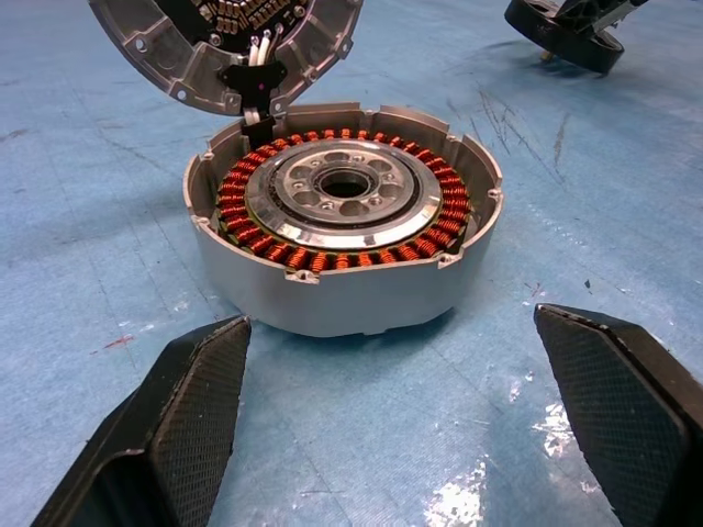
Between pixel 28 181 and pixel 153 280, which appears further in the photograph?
pixel 28 181

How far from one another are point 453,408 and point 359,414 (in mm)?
25

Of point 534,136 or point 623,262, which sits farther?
point 534,136

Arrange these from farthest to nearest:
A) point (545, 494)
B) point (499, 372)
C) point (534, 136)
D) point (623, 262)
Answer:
1. point (534, 136)
2. point (623, 262)
3. point (499, 372)
4. point (545, 494)

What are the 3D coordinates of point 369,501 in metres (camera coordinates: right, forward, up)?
(0.004, 0.096, -0.052)

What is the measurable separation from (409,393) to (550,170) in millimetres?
137

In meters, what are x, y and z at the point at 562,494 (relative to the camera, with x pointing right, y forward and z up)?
(0.049, 0.099, -0.053)

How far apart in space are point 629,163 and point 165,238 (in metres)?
0.212

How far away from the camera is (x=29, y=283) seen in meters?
0.135

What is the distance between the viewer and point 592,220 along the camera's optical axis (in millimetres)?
174

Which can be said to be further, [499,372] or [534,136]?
[534,136]

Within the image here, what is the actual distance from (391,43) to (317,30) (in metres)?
0.186

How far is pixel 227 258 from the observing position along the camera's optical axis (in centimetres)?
10.9

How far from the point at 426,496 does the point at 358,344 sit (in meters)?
0.043

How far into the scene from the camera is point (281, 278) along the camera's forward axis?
103 millimetres

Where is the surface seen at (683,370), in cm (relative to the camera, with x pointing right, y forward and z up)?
(5.3, 6.9, -1.6)

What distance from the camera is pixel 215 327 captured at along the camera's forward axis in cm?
9.1

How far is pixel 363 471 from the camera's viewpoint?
3.97 inches

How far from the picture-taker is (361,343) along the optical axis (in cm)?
12.6

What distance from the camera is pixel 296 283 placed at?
0.335 feet

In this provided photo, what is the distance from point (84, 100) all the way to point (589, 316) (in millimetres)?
255

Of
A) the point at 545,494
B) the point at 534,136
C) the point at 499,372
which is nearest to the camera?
the point at 545,494

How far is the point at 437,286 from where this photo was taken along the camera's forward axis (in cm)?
11.1
